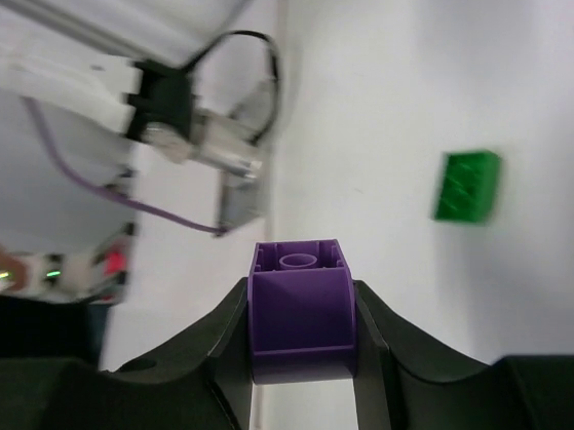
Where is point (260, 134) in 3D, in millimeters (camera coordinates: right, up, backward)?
(-33, 100, -514)

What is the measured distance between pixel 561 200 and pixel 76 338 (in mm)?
1140

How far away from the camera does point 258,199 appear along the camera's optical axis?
0.489 metres

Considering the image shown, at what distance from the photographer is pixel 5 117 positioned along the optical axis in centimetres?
121.6

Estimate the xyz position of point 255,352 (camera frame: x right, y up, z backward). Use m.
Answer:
(-0.009, -0.039, -0.114)

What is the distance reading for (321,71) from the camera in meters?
0.464

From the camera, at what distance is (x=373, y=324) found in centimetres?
9.8

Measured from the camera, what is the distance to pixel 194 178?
685 mm

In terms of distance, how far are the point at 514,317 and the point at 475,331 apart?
2.6 centimetres

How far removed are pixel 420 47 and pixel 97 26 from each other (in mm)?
680

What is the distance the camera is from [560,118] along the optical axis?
232 millimetres

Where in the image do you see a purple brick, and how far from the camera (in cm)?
(303,320), 11.6 cm

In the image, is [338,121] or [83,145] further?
[83,145]

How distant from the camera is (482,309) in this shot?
0.785ft

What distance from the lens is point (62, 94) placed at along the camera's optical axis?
40.3cm

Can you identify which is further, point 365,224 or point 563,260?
point 365,224

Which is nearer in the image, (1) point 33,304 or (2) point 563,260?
(2) point 563,260

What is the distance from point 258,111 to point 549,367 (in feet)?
1.777
